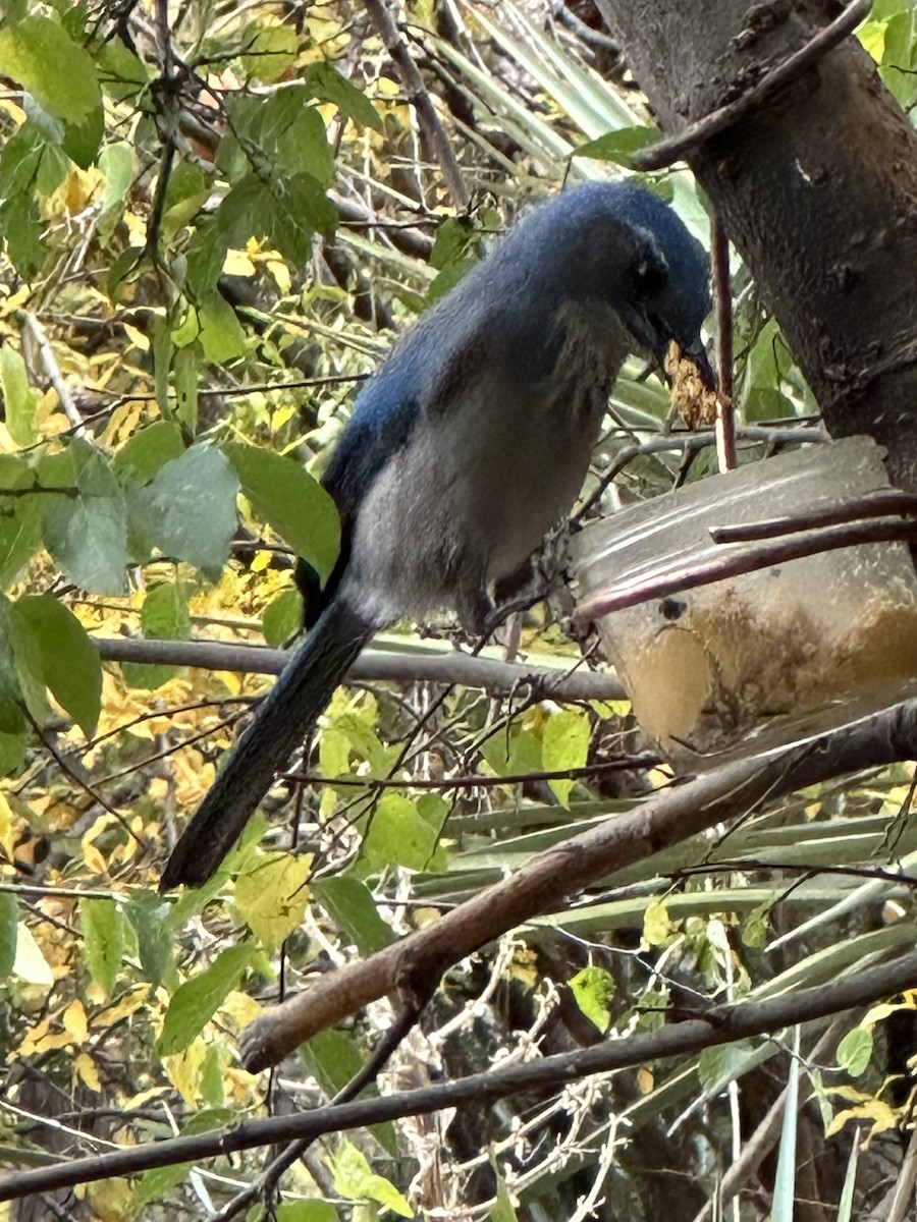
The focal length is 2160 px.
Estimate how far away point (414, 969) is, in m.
0.456
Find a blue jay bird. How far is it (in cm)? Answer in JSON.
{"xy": [470, 452], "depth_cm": 66.6}
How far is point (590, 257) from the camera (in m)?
0.639
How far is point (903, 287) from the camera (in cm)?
43.3
